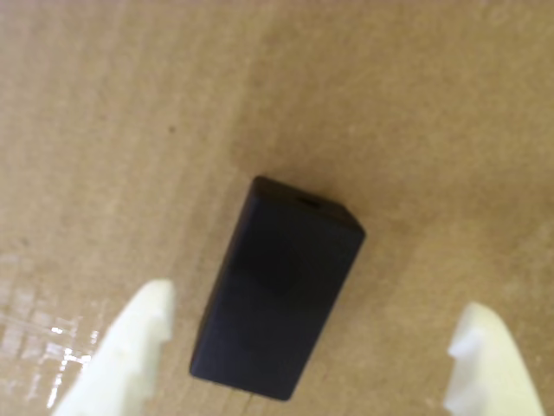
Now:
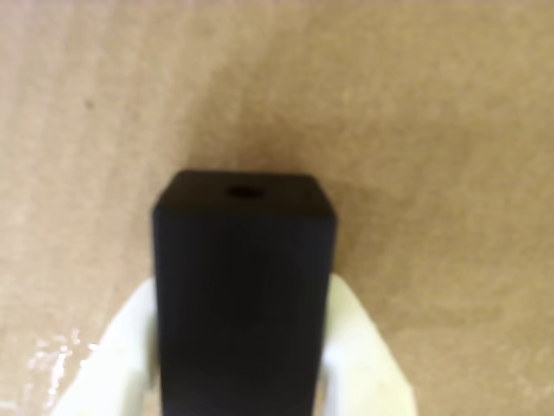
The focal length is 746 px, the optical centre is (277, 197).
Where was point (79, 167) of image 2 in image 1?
[159, 174]
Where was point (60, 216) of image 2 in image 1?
[140, 209]
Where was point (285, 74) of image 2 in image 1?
[310, 113]
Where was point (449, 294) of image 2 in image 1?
[417, 277]
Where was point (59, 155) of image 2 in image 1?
[145, 164]
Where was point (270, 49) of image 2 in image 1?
[301, 96]
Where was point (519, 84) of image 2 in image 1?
[470, 128]
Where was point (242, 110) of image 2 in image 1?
[279, 138]
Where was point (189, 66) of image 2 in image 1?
[244, 105]
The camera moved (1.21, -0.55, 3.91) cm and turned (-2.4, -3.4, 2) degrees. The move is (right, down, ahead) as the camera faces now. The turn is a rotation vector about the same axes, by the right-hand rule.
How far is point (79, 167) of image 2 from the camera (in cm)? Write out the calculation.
Same point in image 1: (159, 174)
Lens distortion: small
With the camera's turn undone = (159, 174) rotated by (2.4, 3.4, -2) degrees = (203, 146)
Disparity in x = 203 - 79 = 124 px
Pixels from centre = 203 - 277 = -74 px
Depth = (focal length * move right - pixels from centre * move ahead) / disparity = (746 * 1.21 - (-74) * 3.91) / 124 = (902.66 - (-289.34)) / 124 = 1192 / 124 = 9.6 cm
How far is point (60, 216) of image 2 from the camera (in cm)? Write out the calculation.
Same point in image 1: (140, 209)
Lens distortion: small
With the camera's turn undone = (140, 209) rotated by (2.4, 3.4, -2) degrees = (185, 182)
Disparity in x = 185 - 60 = 125 px
Pixels from centre = 185 - 277 = -92 px
Depth = (focal length * move right - pixels from centre * move ahead) / disparity = (746 * 1.21 - (-92) * 3.91) / 125 = (902.66 - (-359.72)) / 125 = 1262.38 / 125 = 10.1 cm
